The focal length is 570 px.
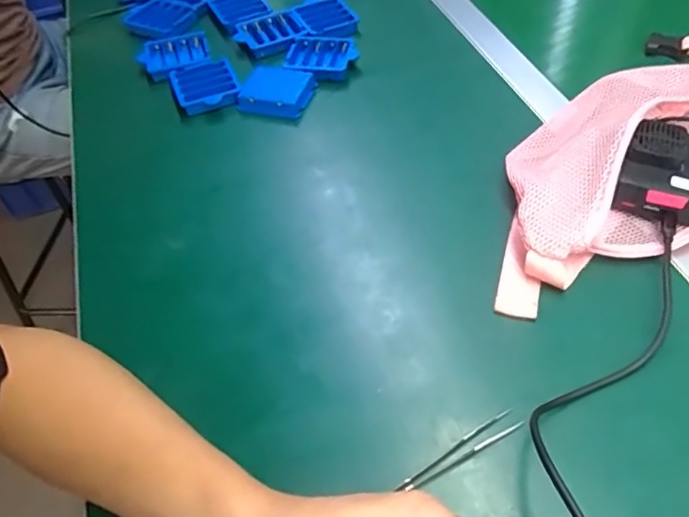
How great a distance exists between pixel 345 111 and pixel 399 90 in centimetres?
6.3

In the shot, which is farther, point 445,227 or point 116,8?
point 116,8

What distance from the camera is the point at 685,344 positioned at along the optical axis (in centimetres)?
37.2

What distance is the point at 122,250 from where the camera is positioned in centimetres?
47.6

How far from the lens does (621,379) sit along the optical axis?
14.47 inches

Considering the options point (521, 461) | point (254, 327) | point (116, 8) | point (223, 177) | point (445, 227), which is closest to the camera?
point (521, 461)

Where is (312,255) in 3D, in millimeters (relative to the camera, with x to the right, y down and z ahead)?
(-25, -3, 459)

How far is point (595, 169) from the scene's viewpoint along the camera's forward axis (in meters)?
0.434

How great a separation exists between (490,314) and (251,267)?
19.0cm

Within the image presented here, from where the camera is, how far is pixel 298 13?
2.206 feet

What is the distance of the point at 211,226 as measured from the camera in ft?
1.587

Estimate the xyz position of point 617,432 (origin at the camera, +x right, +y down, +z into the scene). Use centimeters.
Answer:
(17.3, 11.1, 34.8)

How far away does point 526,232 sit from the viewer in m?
0.422

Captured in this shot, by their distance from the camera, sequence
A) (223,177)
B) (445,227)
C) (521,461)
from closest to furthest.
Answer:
(521,461), (445,227), (223,177)

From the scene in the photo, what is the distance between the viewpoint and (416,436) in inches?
14.07

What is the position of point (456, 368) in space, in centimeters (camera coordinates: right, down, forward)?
(7.7, 7.6, 38.7)

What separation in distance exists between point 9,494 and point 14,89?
0.703m

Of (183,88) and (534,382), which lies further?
(183,88)

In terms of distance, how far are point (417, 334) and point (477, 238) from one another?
103 mm

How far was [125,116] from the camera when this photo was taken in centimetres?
59.3

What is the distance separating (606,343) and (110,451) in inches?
12.51

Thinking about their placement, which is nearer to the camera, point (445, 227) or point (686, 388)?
point (686, 388)

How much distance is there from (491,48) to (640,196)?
1.369 feet
